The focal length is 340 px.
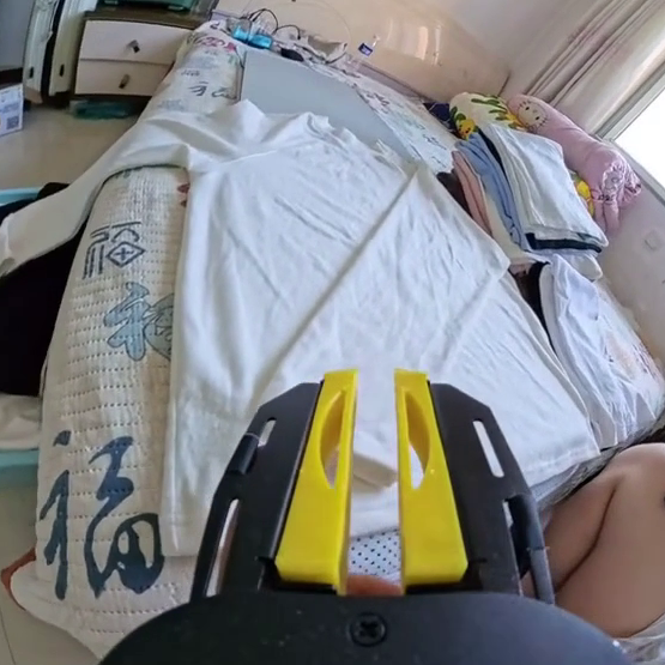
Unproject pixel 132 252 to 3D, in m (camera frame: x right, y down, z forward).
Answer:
(-0.170, -0.070, 0.258)

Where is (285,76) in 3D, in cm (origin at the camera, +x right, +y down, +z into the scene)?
(-15.6, -74.0, 81.9)

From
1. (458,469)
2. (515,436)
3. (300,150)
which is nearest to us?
(458,469)

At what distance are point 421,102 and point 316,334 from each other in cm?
189.9

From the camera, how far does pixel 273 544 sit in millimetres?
62

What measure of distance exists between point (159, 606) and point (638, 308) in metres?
1.863

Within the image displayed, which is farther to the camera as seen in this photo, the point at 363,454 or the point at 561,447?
the point at 561,447

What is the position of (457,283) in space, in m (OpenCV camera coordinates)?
(0.156, -0.064, 0.404)

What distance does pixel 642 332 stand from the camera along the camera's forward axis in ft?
3.669

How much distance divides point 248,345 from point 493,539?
196mm

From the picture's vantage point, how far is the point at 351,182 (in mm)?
473

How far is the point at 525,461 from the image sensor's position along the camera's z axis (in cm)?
27.0

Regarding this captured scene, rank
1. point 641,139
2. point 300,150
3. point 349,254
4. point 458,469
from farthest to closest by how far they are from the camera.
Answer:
point 641,139, point 300,150, point 349,254, point 458,469

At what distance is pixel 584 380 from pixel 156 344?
1.854 feet

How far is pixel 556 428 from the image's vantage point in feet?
1.056

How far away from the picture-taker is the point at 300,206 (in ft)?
1.217

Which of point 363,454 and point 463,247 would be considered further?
point 463,247

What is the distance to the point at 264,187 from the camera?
36.7 cm

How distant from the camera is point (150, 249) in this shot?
264 millimetres

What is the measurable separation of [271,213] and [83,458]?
27.6cm

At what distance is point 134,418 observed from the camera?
177 mm

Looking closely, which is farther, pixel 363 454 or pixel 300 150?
pixel 300 150

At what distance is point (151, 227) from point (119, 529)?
0.247m
